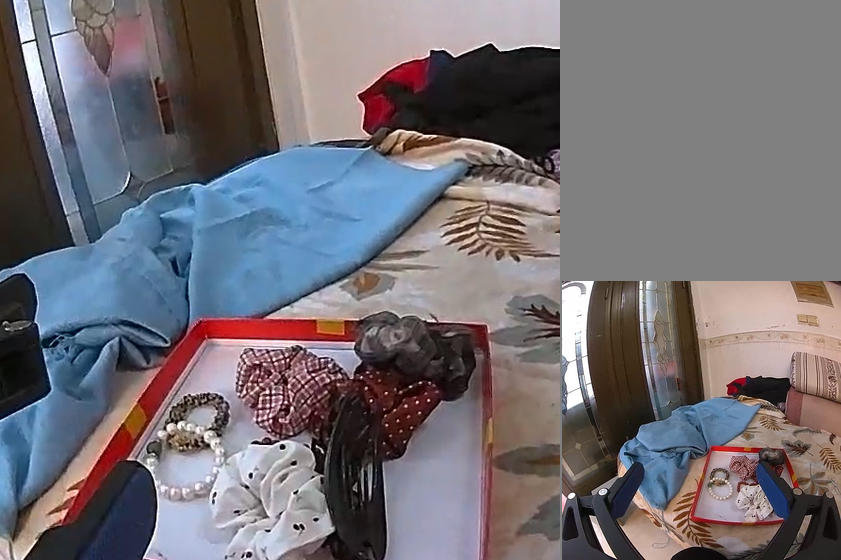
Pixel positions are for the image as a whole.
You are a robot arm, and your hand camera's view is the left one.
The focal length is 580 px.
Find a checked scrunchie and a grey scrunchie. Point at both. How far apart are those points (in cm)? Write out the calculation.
Checked scrunchie: pixel (287, 386), depth ≈ 42.6 cm
Grey scrunchie: pixel (399, 343), depth ≈ 41.1 cm
Gap across the image ≈ 8.9 cm
Depth gap = 42.6 - 41.1 = 1.5 cm
Total distance = sqrt(gap across the image^2 + depth gap^2) = sqrt(8.9^2 + 1.5^2) = 9.0 cm
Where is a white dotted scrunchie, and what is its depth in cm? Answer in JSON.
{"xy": [268, 499], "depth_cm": 32.4}
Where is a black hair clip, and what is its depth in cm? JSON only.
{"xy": [357, 480], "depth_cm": 33.5}
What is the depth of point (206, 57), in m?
1.234
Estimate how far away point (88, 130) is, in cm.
107.6
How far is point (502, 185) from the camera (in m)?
0.794
